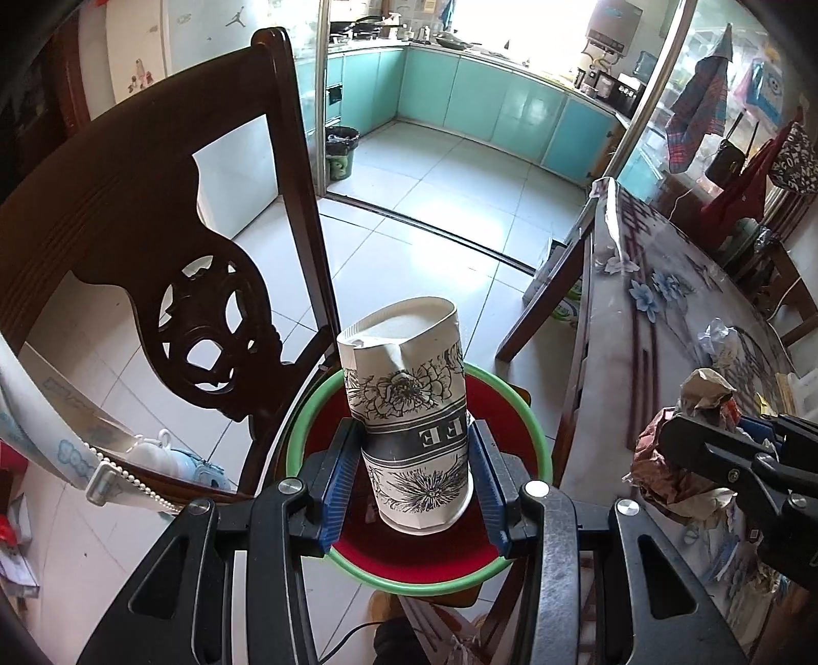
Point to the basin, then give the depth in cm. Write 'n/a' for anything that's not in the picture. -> (538, 438), 28.3 cm
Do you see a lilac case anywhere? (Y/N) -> N
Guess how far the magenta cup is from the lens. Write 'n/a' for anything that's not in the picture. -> n/a
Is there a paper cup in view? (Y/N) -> Y
